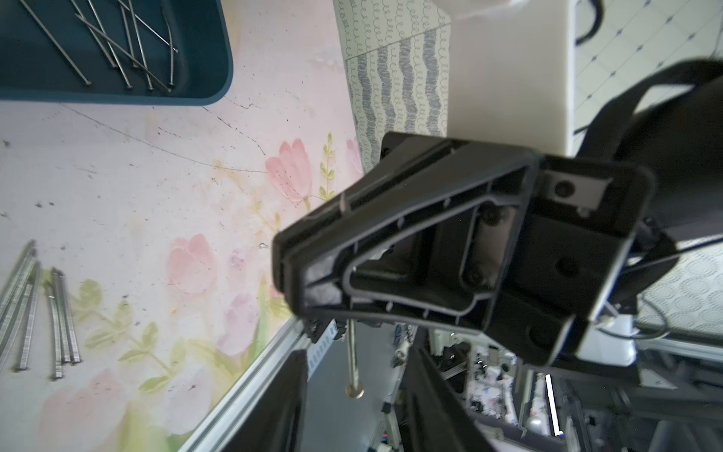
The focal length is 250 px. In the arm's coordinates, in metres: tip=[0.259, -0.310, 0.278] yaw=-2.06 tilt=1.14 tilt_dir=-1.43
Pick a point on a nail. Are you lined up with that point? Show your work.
Nail: pixel (76, 68)
Spot straight below the gripper: (99, 295)
Offset right in the picture: about -0.032 m
Offset up in the picture: about 0.177 m
Picture right, in the arm's axes = (cos(yaw), sin(yaw)) = (cos(-2.06), sin(-2.06)) = (-0.470, -0.883)
Picture up, in the arm's axes = (-sin(yaw), cos(yaw)) = (0.883, -0.470)
Move = offset right * picture right + offset up * picture up = -0.032 * (-0.470, -0.883) + 0.177 * (0.883, -0.470) = (0.171, -0.055) m
Target = tip + move = (0.259, -0.310) + (0.171, -0.055) = (0.430, -0.365) m
Length of the move = sqrt(0.171^2 + (-0.055)^2) = 0.180 m
Lined up (within 0.02 m)? 0.180 >= 0.02, so no
